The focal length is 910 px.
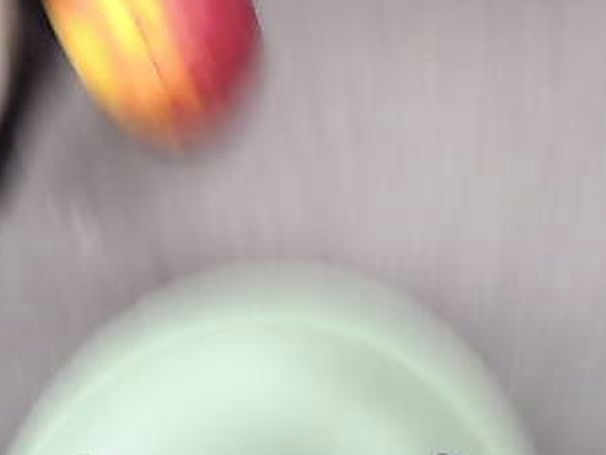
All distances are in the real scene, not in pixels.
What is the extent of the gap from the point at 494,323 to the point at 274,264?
8.8cm

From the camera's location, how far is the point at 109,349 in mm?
363

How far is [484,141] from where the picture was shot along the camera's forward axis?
1.099ft

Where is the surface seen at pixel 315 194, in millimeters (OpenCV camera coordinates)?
(5, -13, 355)

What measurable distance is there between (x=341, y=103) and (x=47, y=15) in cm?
14.7

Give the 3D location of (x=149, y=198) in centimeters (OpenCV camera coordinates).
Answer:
(-6.5, -1.2, 38.7)

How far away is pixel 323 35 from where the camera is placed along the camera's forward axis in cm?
38.5

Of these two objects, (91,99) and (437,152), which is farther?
(91,99)

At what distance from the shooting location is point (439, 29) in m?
0.363

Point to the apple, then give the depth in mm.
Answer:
(152, 11), 336 mm

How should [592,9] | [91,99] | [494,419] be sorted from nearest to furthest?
[494,419] → [592,9] → [91,99]

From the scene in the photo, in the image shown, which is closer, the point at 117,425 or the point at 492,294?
the point at 492,294

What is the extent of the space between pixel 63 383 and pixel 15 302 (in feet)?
0.165

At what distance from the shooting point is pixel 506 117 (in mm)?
336

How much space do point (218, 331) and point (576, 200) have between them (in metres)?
0.136

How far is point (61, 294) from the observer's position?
1.261 feet

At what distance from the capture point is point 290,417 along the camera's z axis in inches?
12.49

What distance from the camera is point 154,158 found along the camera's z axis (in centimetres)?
39.5
